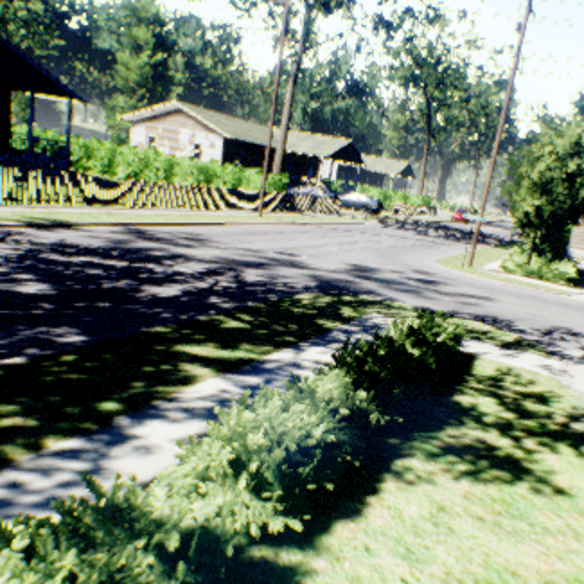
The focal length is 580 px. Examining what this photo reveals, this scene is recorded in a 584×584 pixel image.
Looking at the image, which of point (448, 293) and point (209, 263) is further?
point (448, 293)

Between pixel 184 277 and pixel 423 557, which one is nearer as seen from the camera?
pixel 423 557

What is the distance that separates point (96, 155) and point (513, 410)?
40841 mm

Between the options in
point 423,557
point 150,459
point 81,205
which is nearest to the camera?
point 423,557

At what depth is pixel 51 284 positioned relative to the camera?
12.0 m

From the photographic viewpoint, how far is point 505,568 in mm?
4754

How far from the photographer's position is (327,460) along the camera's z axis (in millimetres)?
5648

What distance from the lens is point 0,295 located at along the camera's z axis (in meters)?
10.8

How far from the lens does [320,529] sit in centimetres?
504

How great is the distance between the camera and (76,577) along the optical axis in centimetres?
338

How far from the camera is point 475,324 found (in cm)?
1387

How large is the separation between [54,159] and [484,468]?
34.4 meters

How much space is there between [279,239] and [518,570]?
20.6 metres

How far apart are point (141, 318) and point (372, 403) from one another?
5.22 m

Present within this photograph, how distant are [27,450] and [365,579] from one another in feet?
11.0

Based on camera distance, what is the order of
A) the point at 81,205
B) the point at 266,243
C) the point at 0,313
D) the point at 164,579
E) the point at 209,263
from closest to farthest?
the point at 164,579, the point at 0,313, the point at 209,263, the point at 266,243, the point at 81,205

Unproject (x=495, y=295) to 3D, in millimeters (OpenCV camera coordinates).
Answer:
(7076, 137, 19329)

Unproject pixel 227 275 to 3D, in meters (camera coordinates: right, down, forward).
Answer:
(-1.63, -0.39, 15.48)

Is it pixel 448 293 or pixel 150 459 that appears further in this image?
pixel 448 293

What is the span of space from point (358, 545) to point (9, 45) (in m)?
33.6

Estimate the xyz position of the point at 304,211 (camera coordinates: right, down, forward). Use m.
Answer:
(1.05, -5.59, 41.05)

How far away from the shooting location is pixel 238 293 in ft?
45.1

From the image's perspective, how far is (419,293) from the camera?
17334 millimetres
